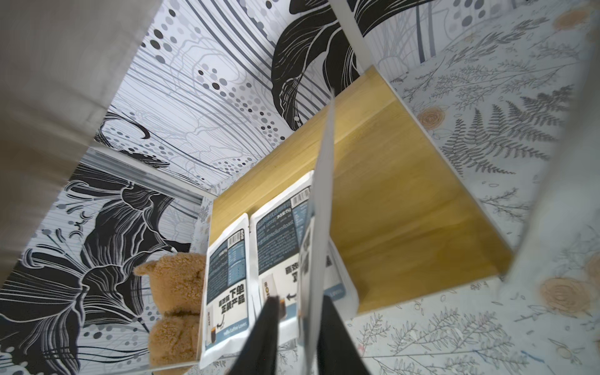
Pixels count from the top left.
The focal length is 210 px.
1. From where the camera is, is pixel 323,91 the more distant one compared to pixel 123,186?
no
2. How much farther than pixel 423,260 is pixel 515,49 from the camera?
0.158 meters
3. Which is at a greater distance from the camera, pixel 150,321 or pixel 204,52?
pixel 150,321
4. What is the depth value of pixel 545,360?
0.182 meters
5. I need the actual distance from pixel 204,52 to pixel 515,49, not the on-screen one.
0.490 meters
